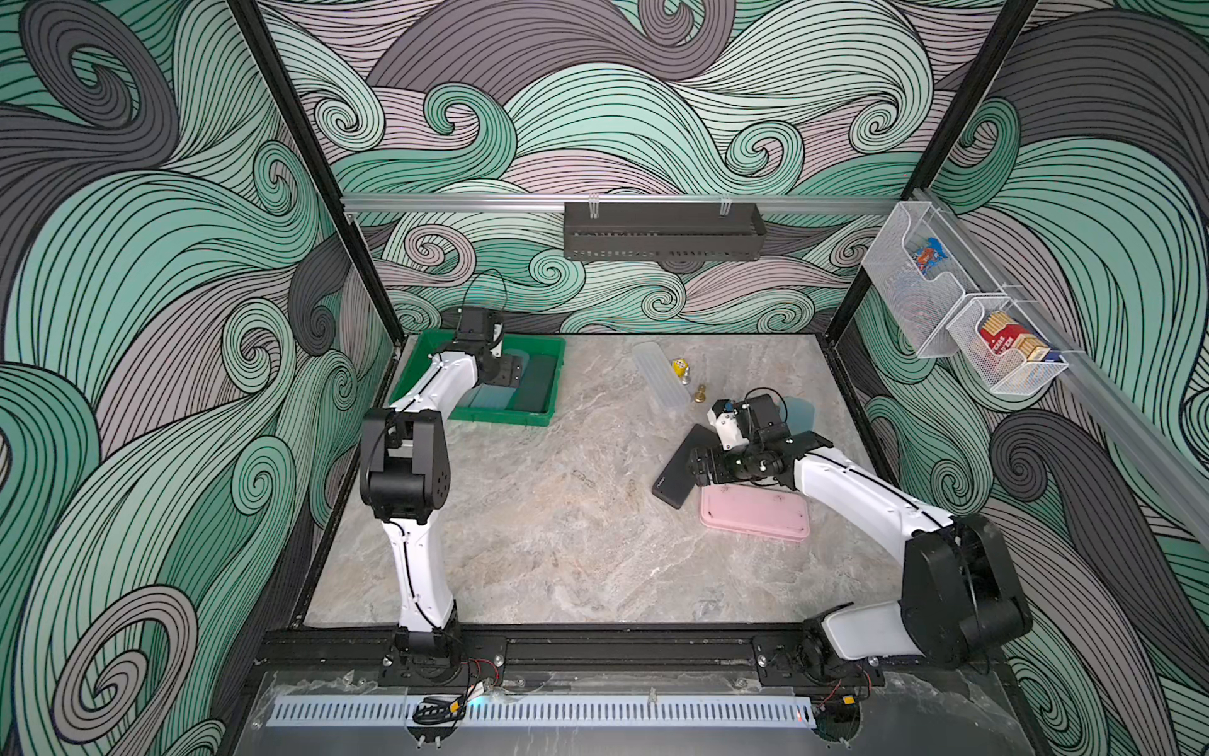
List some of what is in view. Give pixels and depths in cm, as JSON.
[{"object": "black pencil case", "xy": [686, 469], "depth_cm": 87.1}, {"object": "upright clear pencil case", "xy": [659, 373], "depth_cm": 113.6}]
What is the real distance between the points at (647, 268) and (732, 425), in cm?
48.7
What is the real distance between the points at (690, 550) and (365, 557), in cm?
61.5
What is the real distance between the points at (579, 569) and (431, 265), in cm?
77.3
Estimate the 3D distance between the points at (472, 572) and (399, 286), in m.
0.719
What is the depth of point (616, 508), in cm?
92.6
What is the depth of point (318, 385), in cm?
93.0
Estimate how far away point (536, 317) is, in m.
1.230
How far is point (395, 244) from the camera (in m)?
1.069
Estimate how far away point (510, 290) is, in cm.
117.7
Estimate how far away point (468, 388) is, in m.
0.710
